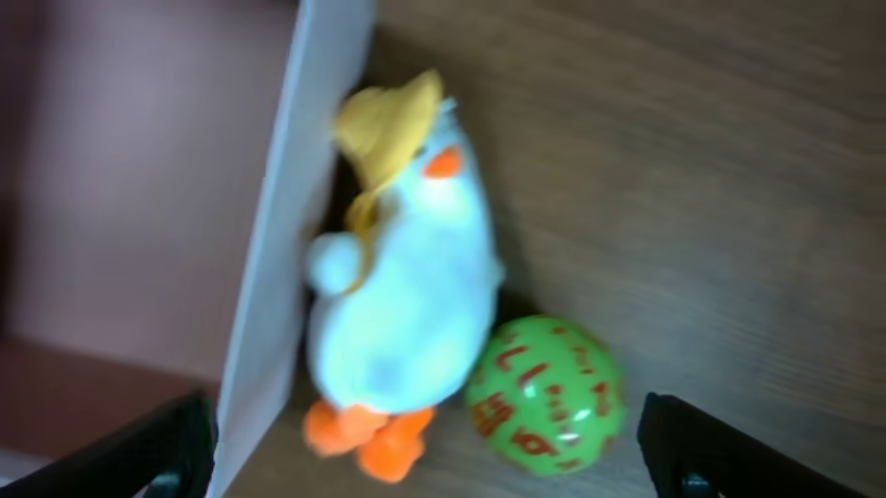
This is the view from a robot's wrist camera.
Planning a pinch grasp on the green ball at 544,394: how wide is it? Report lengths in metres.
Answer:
0.058m.
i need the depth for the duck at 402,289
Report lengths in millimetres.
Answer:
165mm.
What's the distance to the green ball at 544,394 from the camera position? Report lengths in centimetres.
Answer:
16.4cm.
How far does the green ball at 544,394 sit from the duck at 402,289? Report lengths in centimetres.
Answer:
6.5cm.
